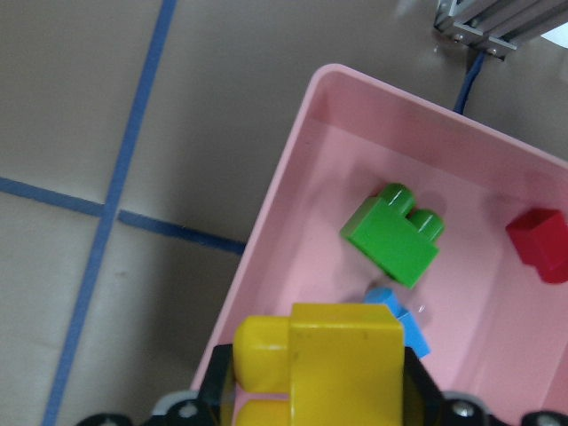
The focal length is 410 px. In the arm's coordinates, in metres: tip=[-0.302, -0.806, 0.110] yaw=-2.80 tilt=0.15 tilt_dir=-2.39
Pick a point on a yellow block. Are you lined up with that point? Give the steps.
Yellow block: at (330, 367)
Going straight down, the gripper lands at: (318, 361)
Gap right in the image ≈ 0.000 m
Gap up in the image ≈ 0.008 m
Image right, in the arm's axes = (cos(yaw), sin(yaw)) = (cos(-2.80), sin(-2.80)) = (-0.942, -0.335)
Image up, in the arm's axes = (-sin(yaw), cos(yaw)) = (0.335, -0.942)
Move = gap right × image right + gap up × image up = 0.000 × (-0.942, -0.335) + 0.008 × (0.335, -0.942) = (0.003, -0.008) m
Goal = tip + move = (-0.302, -0.806) + (0.003, -0.008) = (-0.299, -0.814) m
Distance to move = √(0.003² + (-0.008)²) = 0.009 m
Lined up (within 0.02 m)? 0.009 < 0.02, so yes
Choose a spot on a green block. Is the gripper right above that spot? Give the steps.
Green block: at (395, 238)
Going straight down, the gripper lands at: (318, 361)
Gap right in the image ≈ 0.078 m
Gap up in the image ≈ 0.036 m
Image right, in the arm's axes = (cos(yaw), sin(yaw)) = (cos(-2.80), sin(-2.80)) = (-0.942, -0.335)
Image up, in the arm's axes = (-sin(yaw), cos(yaw)) = (0.335, -0.942)
Move = gap right × image right + gap up × image up = 0.078 × (-0.942, -0.335) + 0.036 × (0.335, -0.942) = (-0.061, -0.060) m
Goal = tip + move = (-0.302, -0.806) + (-0.061, -0.060) = (-0.363, -0.866) m
Distance to move = √((-0.061)² + (-0.060)²) = 0.086 m
Lined up (within 0.02 m)? 0.086 ≥ 0.02, so no
